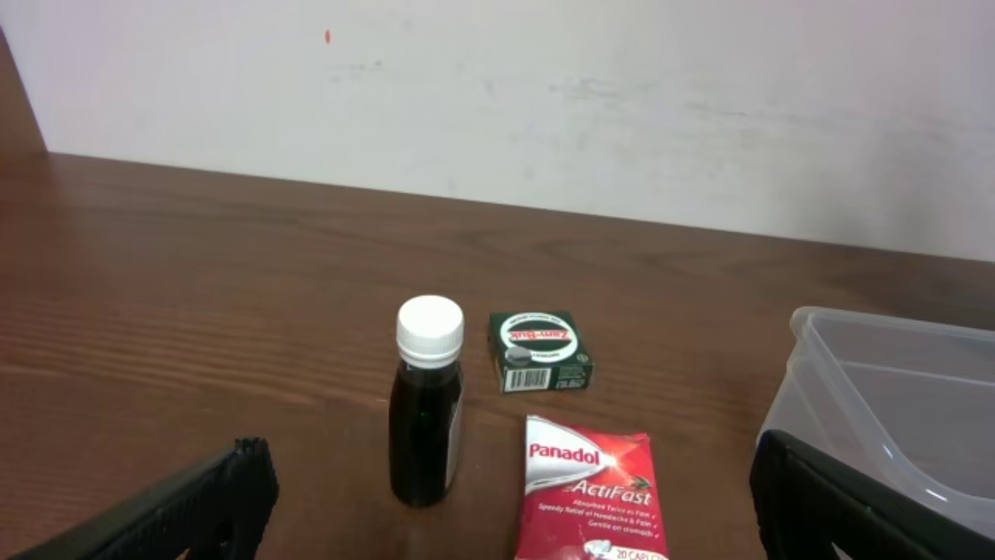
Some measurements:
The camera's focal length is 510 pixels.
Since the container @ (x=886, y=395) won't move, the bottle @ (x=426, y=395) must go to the right in the image to meet it.
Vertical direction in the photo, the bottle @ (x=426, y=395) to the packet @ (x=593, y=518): down.
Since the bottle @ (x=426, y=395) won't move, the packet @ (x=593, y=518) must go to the left in the image to meet it.
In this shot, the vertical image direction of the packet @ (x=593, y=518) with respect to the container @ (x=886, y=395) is down.
